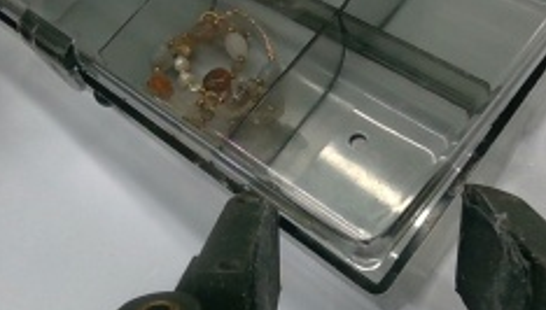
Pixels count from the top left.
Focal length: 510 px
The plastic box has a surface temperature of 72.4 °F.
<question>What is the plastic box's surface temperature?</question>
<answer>The plastic box's surface temperature is 72.4 °F.</answer>
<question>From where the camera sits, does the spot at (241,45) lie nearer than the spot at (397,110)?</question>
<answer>no</answer>
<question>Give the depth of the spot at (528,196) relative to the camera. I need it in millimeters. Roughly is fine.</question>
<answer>135</answer>
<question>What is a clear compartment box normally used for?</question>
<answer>storing small items</answer>
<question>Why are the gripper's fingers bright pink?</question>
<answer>The gripper's fingers are not pink; they are dark, nearly black.</answer>
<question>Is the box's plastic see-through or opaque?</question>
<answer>see-through</answer>
